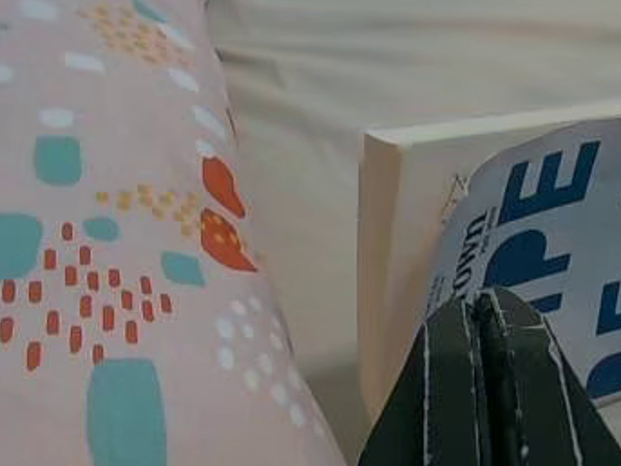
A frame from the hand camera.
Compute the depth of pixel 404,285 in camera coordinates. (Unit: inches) Around 9.0 inches.
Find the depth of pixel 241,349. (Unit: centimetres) The camera is 26.3 centimetres from pixel 241,349.
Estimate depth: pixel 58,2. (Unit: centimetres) About 40.5 centimetres.
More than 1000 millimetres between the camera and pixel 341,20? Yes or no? no
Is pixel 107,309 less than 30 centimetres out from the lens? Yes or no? yes
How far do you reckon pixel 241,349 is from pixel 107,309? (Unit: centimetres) Approximately 4.6 centimetres.
